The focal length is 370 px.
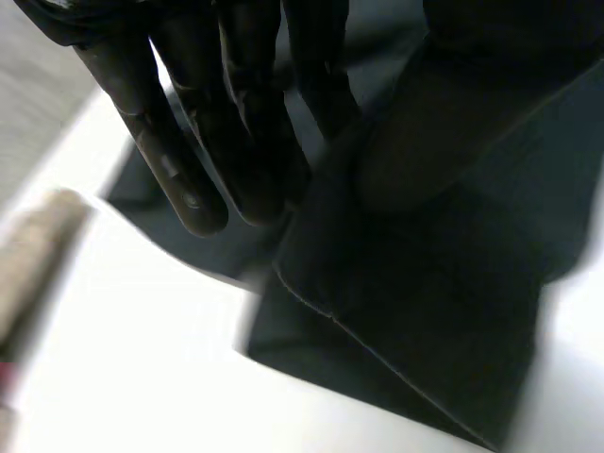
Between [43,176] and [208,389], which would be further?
[43,176]

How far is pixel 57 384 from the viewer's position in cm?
31.4

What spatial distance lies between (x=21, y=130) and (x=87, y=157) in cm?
22.3

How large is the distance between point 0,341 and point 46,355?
0.08m

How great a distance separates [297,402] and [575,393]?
147 mm

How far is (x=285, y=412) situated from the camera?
0.727 ft

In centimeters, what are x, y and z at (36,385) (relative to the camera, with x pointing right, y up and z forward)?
(-23.8, -13.9, 32.8)

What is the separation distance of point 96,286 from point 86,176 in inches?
8.57

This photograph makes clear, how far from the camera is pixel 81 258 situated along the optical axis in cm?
39.6

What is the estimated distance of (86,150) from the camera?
0.56 m

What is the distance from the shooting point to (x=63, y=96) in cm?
68.6

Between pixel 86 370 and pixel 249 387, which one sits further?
pixel 86 370

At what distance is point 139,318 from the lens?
0.31 metres

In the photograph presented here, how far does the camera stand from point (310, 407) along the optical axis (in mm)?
223

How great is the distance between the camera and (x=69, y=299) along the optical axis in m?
0.37

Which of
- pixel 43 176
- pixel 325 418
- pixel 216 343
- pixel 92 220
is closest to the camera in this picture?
pixel 325 418

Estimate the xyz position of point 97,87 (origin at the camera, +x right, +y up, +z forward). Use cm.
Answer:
(-40.1, 27.9, 71.8)

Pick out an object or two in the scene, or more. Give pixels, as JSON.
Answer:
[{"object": "dark cloth", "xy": [415, 312]}]
